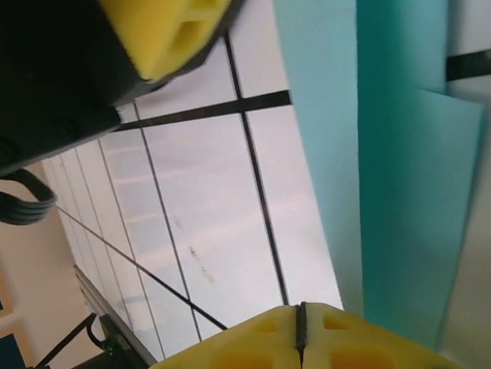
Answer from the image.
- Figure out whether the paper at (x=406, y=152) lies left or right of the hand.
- Relative to the gripper, the paper at (x=406, y=152) is on the right.
